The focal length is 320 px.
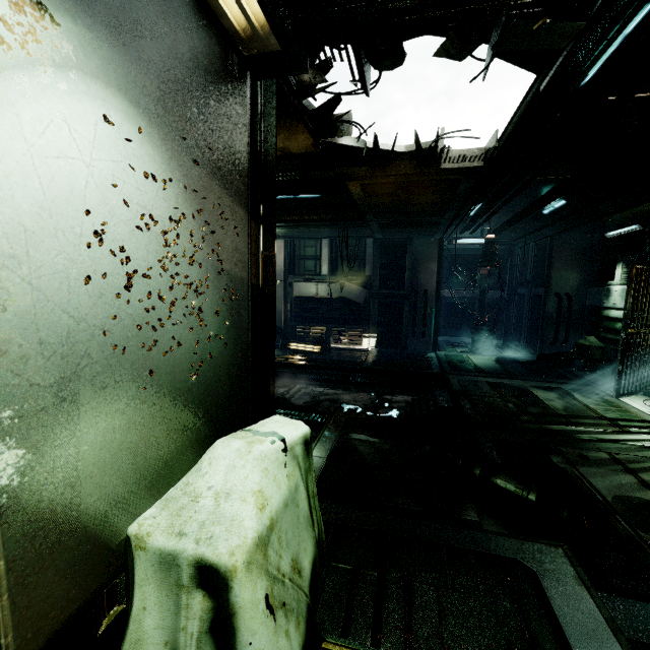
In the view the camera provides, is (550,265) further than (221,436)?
Yes

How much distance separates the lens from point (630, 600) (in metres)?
2.49

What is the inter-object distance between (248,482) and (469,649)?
4.52 feet

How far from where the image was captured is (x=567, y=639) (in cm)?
158

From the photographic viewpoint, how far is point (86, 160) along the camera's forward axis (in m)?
1.14

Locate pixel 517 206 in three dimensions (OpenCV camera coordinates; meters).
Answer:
(6.50, -4.00, 10.98)

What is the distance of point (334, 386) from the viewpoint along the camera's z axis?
9516mm

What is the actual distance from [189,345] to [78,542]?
0.89 meters

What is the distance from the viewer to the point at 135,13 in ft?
4.28

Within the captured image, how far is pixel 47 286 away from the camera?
1036 millimetres

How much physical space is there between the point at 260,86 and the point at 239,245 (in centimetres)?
122

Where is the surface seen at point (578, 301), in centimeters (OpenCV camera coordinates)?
(874, -82, 1121)

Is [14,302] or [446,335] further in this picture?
[446,335]

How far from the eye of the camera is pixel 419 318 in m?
12.5

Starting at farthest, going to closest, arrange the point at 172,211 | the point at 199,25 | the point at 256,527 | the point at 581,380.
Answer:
1. the point at 581,380
2. the point at 199,25
3. the point at 172,211
4. the point at 256,527

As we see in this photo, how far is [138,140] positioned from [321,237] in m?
11.4

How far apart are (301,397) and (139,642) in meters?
8.23

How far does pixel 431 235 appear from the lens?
11344 millimetres

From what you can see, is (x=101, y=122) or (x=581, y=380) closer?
(x=101, y=122)

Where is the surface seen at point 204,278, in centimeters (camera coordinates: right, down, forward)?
(-62, -24, 166)

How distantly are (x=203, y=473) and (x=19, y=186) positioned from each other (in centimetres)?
112

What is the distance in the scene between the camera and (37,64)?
98cm

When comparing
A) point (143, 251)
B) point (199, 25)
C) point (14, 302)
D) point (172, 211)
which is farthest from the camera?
point (199, 25)
